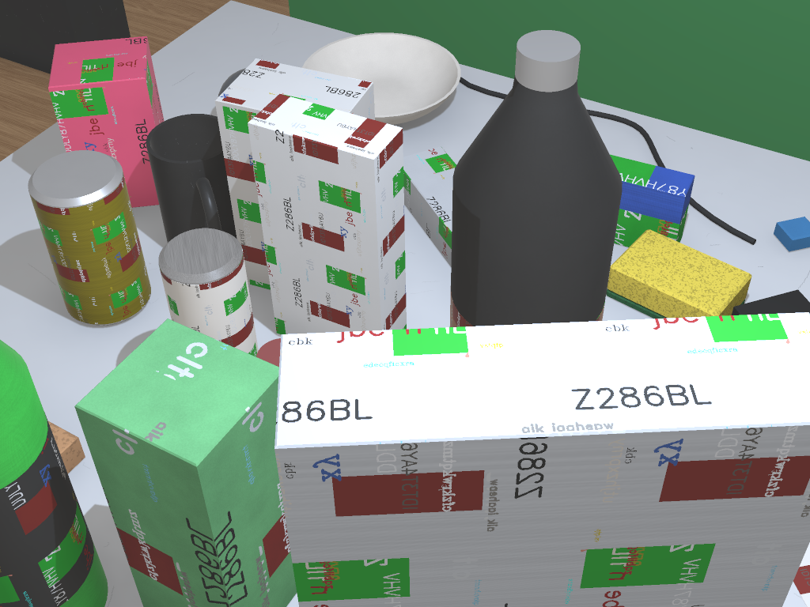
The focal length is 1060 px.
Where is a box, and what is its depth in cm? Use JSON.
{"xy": [331, 217], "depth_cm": 69.4}
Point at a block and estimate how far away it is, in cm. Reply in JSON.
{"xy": [793, 233], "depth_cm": 86.1}
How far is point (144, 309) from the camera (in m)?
0.828
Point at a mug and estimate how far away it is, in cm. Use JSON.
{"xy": [191, 180], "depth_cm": 80.6}
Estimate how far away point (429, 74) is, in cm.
105.1
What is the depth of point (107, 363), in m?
0.786
